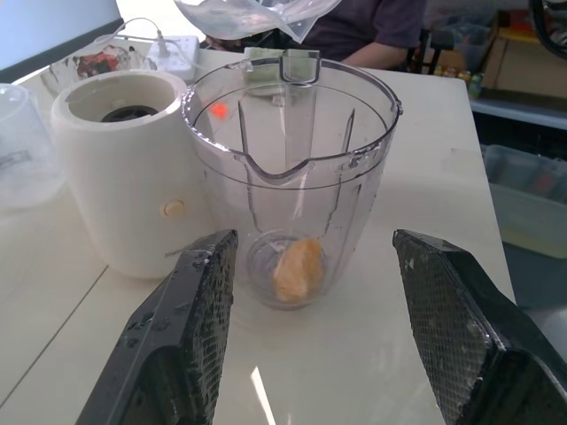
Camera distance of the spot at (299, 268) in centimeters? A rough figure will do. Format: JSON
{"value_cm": 28}
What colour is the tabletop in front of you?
The tabletop is white.
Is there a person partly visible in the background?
Yes, part of a person in dark clothing can be seen behind the table.
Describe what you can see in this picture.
Between two dark gripper fingers, a clear plastic jug with a light orange-brown lump inside stands on a table next to a cream-coloured appliance base, with a person partly visible in the background.
